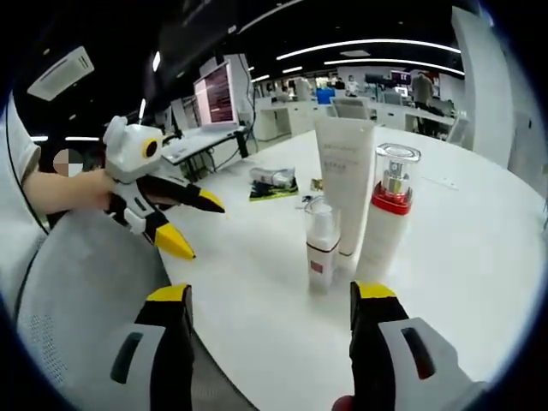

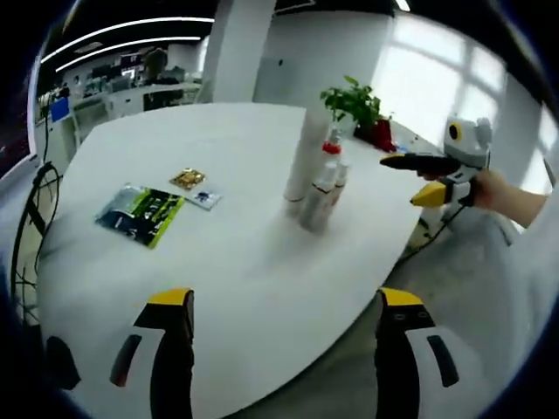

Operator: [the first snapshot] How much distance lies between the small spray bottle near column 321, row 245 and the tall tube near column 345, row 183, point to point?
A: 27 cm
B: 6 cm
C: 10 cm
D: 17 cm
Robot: B
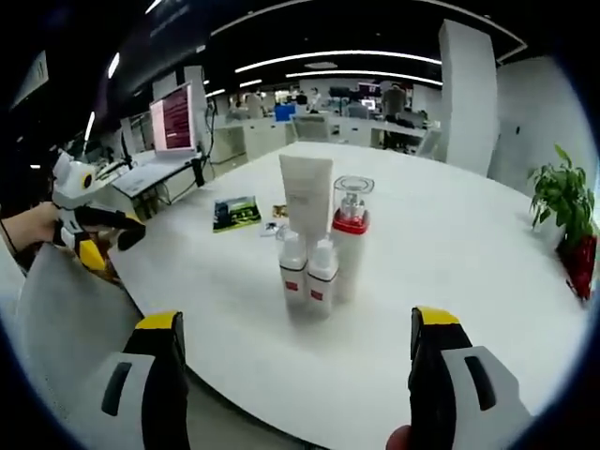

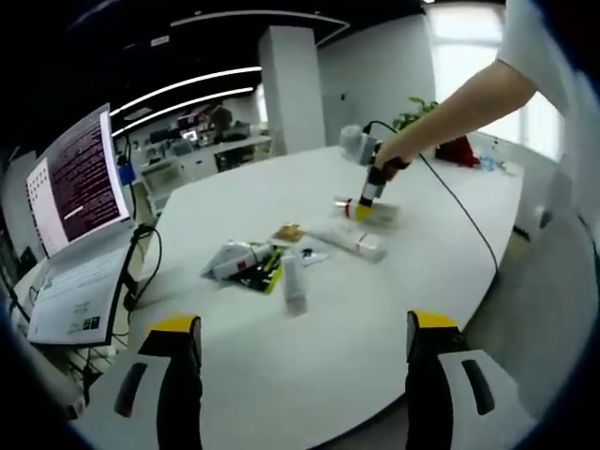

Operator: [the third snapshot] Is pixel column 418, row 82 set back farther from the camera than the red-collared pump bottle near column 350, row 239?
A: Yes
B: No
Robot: A
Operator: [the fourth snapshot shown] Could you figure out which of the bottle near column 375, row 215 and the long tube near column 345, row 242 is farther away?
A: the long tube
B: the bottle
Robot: B
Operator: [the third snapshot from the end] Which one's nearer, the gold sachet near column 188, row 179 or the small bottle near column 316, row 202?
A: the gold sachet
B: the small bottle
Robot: B
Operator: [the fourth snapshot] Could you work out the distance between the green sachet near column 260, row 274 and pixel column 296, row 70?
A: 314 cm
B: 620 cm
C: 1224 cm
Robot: A
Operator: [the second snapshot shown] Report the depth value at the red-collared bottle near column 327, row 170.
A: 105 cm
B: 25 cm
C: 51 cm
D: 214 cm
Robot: B
